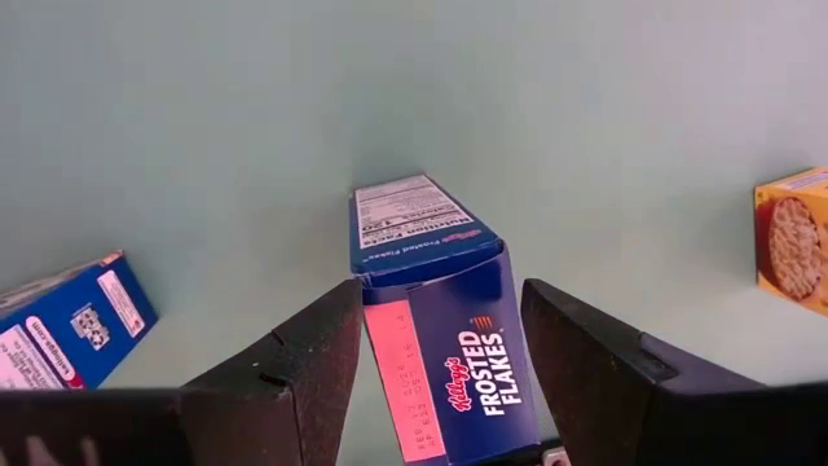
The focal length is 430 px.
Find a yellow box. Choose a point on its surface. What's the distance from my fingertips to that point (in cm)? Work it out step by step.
Where the fingertips would meet: at (454, 307), depth ≈ 10.9 cm
Yellow box: at (792, 199), depth ≈ 23.5 cm
Ahead = object depth - fingertip depth = 23.5 - 10.9 = 12.6 cm
Right of the fingertips ≈ 20.2 cm
Down from the fingertips ≈ -3.8 cm
Distance = √(ahead² + right² + down²) = √(12.6² + 20.2² + (-3.8)²) = 24.1 cm
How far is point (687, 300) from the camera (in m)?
0.264
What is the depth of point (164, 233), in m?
0.210
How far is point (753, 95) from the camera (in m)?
0.234
